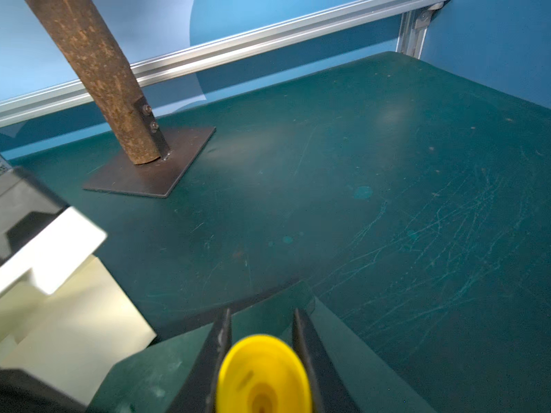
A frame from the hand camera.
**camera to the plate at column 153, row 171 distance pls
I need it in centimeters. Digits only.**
31.3

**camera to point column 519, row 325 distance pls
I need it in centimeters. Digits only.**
15.8

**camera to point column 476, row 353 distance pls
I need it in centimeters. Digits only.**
15.0

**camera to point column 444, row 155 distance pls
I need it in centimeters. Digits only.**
26.8

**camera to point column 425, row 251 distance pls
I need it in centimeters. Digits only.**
19.6

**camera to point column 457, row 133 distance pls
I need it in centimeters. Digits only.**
29.1

